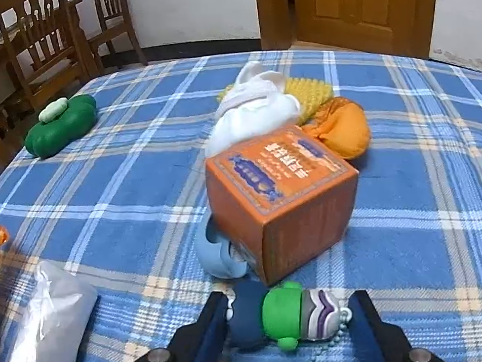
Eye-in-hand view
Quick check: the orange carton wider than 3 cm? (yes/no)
Yes.
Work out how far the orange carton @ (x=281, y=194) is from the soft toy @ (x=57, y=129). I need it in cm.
About 27.1 cm, straight-line.
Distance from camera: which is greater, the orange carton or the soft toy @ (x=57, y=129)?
The soft toy is more distant.
